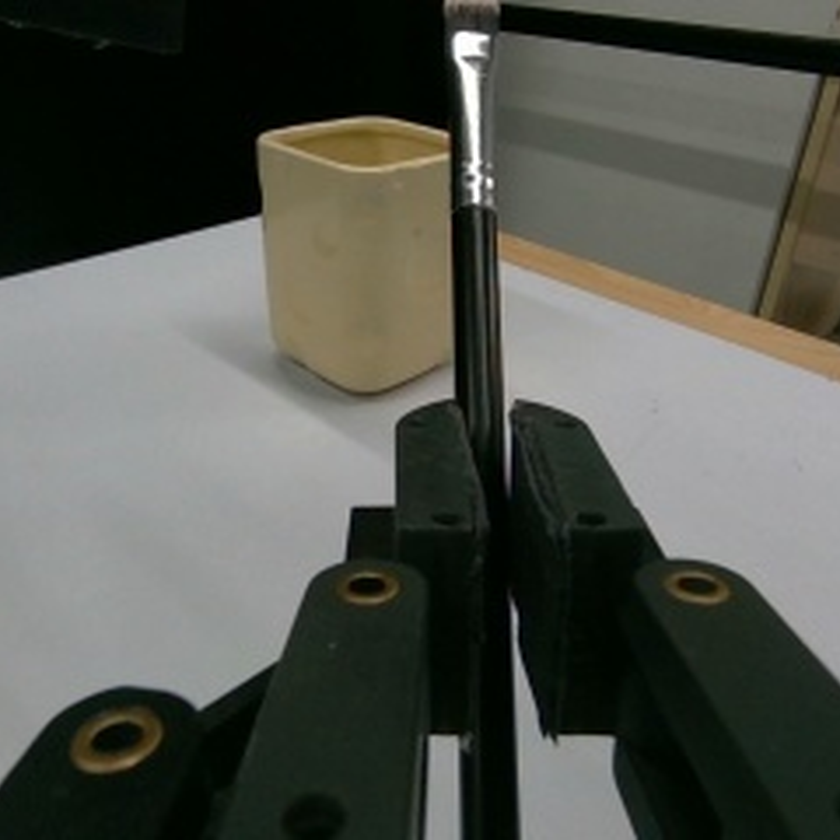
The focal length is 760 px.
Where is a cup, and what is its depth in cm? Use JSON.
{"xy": [362, 246], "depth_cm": 31.7}
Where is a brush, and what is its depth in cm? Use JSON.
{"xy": [474, 229], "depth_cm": 10.0}
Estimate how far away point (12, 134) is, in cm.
84.5
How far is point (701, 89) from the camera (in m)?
1.366
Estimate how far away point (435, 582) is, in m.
0.074
